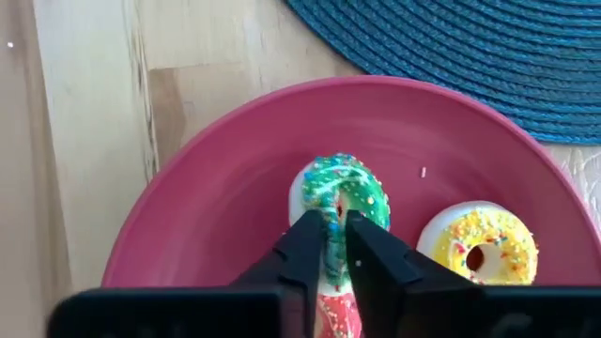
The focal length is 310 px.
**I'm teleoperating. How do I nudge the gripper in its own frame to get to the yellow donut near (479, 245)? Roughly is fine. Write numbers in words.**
right: two inches; down: zero inches; forward: zero inches

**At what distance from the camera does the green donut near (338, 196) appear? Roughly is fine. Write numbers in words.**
four inches

